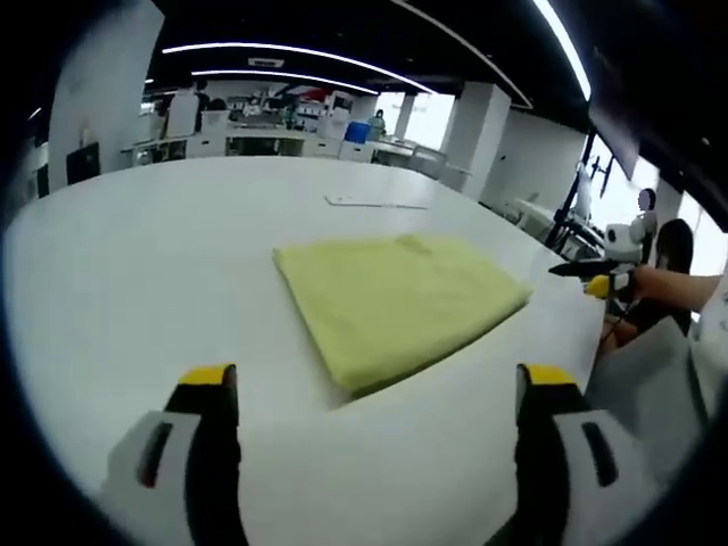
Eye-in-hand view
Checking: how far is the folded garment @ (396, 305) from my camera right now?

Close to 10.6 inches.

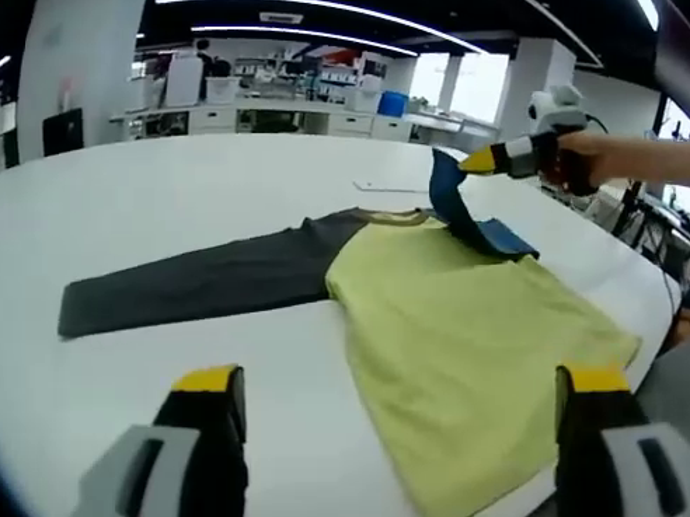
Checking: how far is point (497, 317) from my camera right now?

Close to 11.5 inches.

